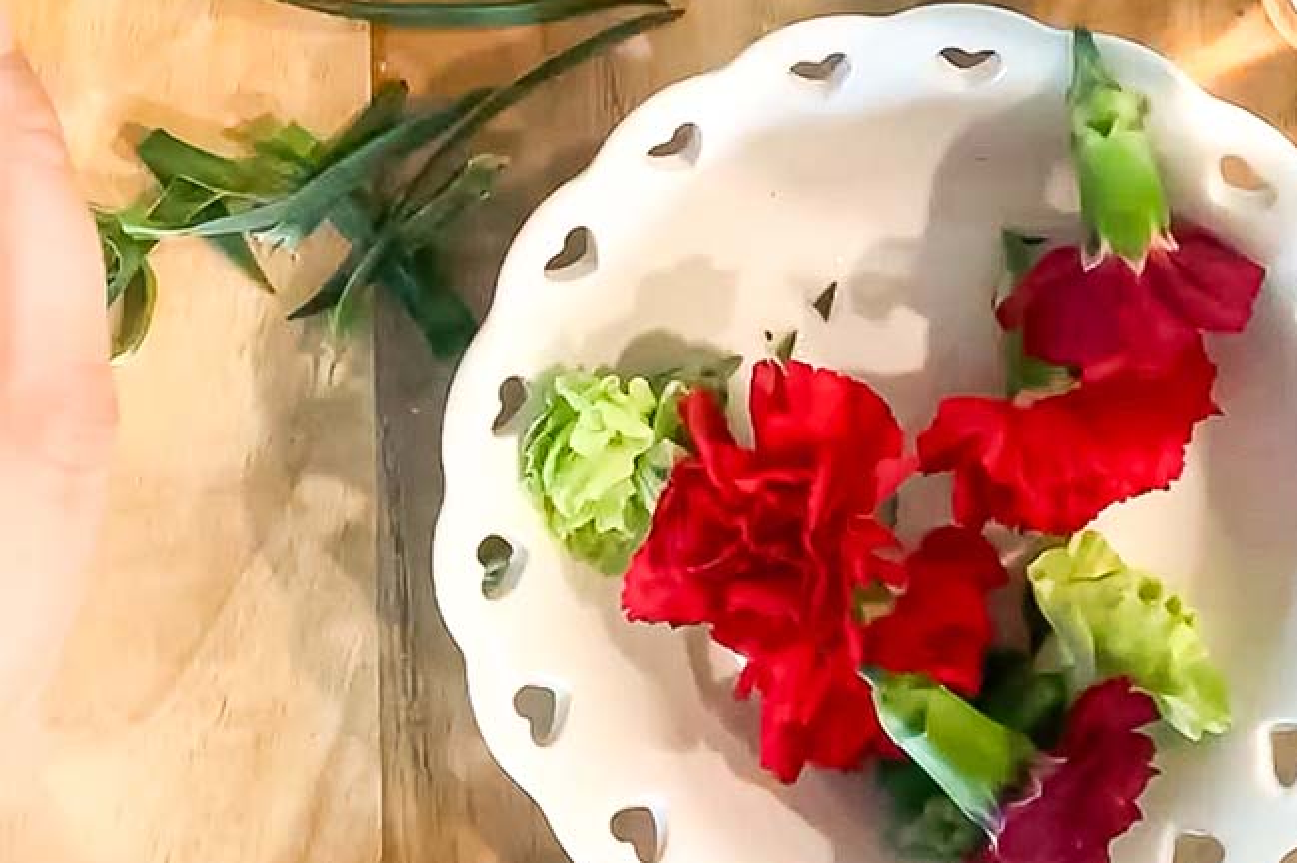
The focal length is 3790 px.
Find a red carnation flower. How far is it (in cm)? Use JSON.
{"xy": [810, 564], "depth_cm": 55.6}
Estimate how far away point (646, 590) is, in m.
0.557
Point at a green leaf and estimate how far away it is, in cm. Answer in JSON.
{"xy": [456, 182], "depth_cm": 57.6}
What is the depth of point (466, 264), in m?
0.583
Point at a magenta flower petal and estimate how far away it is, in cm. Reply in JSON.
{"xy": [1060, 832], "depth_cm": 54.9}
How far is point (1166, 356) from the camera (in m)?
0.563
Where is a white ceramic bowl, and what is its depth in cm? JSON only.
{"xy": [922, 332], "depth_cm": 59.2}
